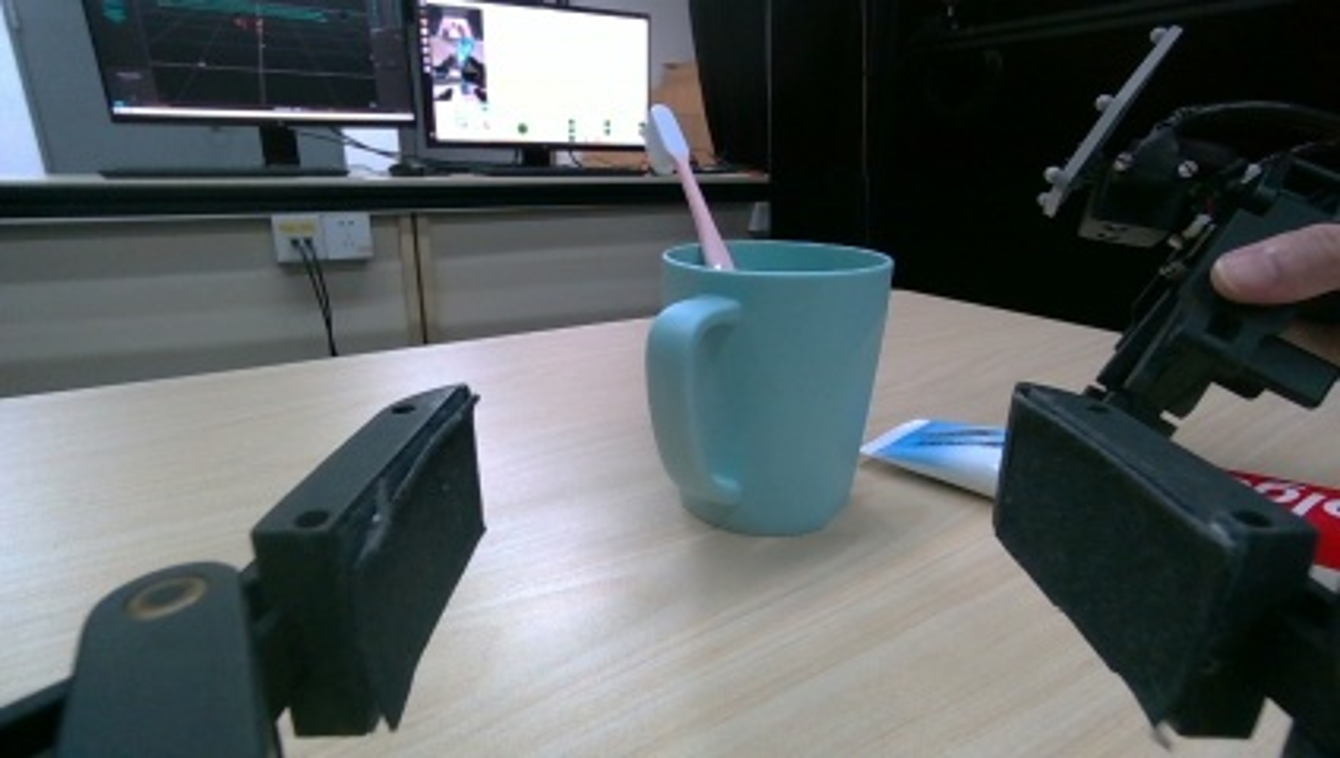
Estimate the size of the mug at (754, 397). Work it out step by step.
True size ≈ 12.6 cm
Edges: (730, 529), (783, 240)
Size in pixels = √((783 − 730)² + (529 − 240)²) = 294 px
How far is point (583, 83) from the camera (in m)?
1.755
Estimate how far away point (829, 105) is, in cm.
149.2
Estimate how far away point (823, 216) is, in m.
1.549
